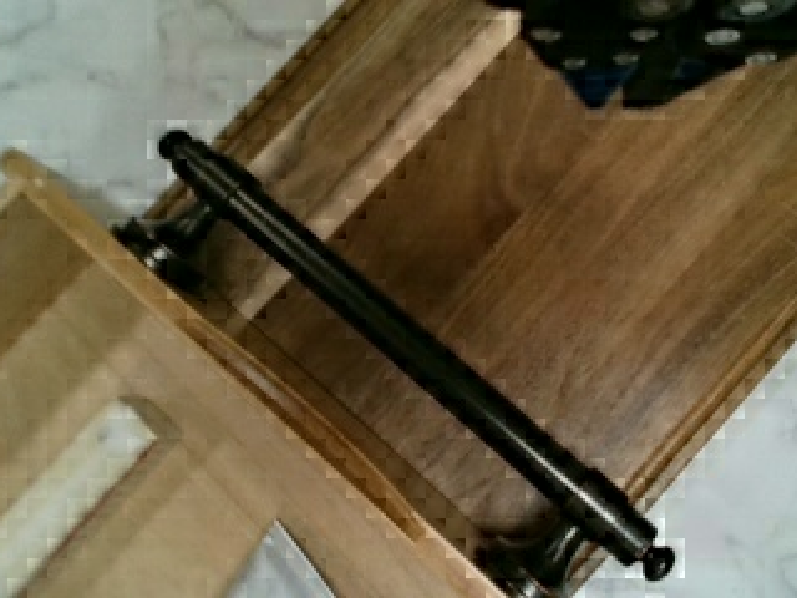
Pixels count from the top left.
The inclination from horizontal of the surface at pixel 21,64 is 0°.
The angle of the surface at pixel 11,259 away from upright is 1°.
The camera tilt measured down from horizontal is 76°.
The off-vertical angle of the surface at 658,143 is 89°.
